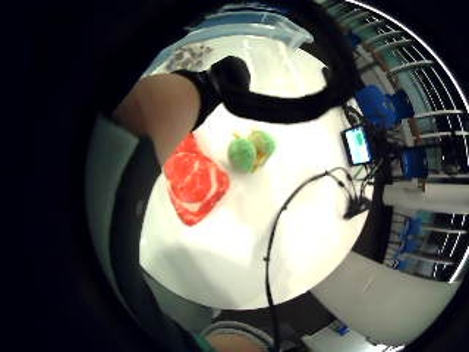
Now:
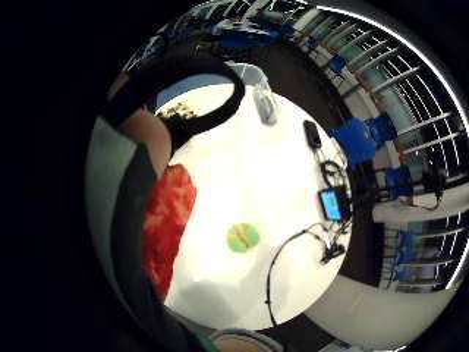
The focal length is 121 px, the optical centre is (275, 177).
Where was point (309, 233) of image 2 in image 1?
[332, 178]
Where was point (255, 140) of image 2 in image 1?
[275, 74]
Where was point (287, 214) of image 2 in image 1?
[311, 146]
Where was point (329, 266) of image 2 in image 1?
[353, 223]
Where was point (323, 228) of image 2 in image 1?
[347, 175]
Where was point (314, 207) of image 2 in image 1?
[338, 146]
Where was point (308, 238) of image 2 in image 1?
[331, 183]
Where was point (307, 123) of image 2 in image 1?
[325, 73]
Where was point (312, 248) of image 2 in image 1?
[335, 197]
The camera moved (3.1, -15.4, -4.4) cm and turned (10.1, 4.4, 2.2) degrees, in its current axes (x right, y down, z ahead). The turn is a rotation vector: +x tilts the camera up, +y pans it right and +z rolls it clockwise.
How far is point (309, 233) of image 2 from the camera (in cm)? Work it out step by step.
Same point in image 1: (332, 178)
Lens distortion: too large to triangulate
Depth by eye ≈ 39.3 cm
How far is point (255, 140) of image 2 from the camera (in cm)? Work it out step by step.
Same point in image 1: (275, 74)
Lens distortion: too large to triangulate
Depth by eye ≈ 39.7 cm
